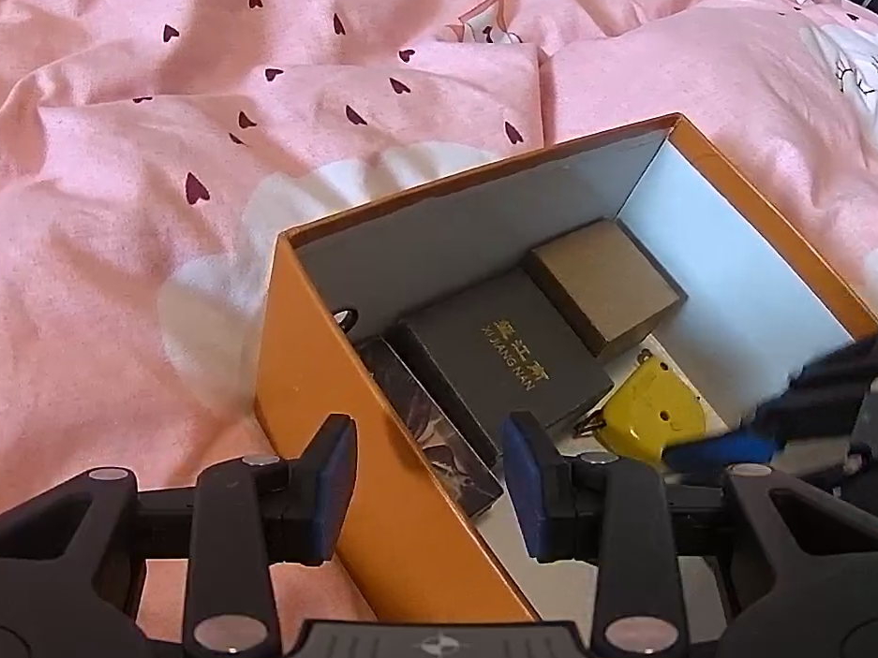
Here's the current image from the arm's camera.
At what distance from the camera does the rumpled pink duvet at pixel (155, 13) appear? (Unit: cm) Answer in a sentence. The distance from the camera to the rumpled pink duvet comes out to 37.3 centimetres.
Could you tell me the width of the tan box at pixel (605, 285)? (Unit: cm) Tell me briefly. The tan box at pixel (605, 285) is roughly 6.3 centimetres across.
Which is the more faraway one, the tan box at pixel (605, 285) or the orange box at pixel (334, 387)? Answer in a sentence. Comparing the tan box at pixel (605, 285) with the orange box at pixel (334, 387), the object at greater depth is the tan box.
How far apart are the orange box at pixel (334, 387) and the rumpled pink duvet in real space, point to point? (Unit: cm) Answer in a sentence. The segment joining the orange box at pixel (334, 387) and the rumpled pink duvet has a length of 28.7 centimetres.
